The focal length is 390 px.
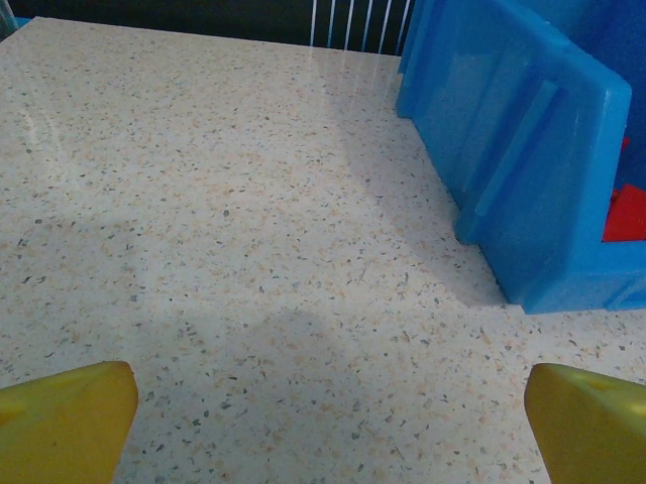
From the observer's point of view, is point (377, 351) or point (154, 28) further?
point (154, 28)

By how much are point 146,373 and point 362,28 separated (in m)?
0.386

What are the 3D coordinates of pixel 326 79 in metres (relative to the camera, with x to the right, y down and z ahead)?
(0.003, -0.146, 0.351)

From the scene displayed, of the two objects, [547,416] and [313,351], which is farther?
[313,351]

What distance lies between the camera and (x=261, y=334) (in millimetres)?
180

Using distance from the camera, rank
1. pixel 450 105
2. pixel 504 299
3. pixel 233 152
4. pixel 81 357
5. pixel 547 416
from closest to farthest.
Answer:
pixel 547 416, pixel 81 357, pixel 504 299, pixel 450 105, pixel 233 152

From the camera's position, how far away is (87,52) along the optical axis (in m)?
0.338

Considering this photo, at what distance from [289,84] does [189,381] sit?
26.3cm

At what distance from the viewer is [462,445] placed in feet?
0.515

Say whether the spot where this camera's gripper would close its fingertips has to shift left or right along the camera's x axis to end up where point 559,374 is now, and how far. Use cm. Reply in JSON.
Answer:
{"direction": "right", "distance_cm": 4.8}

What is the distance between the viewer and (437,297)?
0.204 metres

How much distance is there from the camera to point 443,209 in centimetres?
25.1

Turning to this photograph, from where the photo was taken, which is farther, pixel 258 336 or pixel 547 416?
pixel 258 336

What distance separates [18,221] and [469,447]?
24.6 centimetres

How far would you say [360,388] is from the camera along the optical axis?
168 millimetres

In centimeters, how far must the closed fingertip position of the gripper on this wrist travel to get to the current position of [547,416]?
4.9

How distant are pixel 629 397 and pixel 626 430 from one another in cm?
1.1

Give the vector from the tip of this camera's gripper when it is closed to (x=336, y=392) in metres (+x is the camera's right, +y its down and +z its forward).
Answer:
(0.005, 0.030, 0.073)

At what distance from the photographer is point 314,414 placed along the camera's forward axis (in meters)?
0.159

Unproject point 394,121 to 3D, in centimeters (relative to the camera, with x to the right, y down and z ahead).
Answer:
(5.7, -9.7, 31.6)

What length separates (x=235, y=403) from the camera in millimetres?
158

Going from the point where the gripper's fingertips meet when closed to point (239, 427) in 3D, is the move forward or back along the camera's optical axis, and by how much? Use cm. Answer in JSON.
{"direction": "forward", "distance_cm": 5.9}

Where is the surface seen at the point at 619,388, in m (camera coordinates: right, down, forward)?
(0.057, 0.029, 0.075)

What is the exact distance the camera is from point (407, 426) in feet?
0.524

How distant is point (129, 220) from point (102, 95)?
0.141 meters

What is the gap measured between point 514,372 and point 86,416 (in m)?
0.173

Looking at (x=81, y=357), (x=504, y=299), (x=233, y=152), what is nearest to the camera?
(x=81, y=357)
